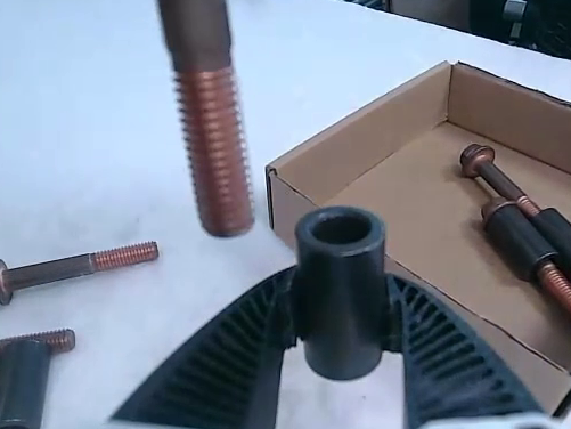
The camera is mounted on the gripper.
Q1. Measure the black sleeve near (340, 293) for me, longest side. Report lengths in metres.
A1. Roughly 0.043 metres.

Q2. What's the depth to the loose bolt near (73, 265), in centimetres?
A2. 23.2 centimetres, roughly.

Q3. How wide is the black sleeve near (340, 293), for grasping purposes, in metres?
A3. About 0.022 metres across.

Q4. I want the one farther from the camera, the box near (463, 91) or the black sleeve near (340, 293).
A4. The box is the more distant one.

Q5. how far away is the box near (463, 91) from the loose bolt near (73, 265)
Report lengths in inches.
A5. Roughly 9.3 inches.

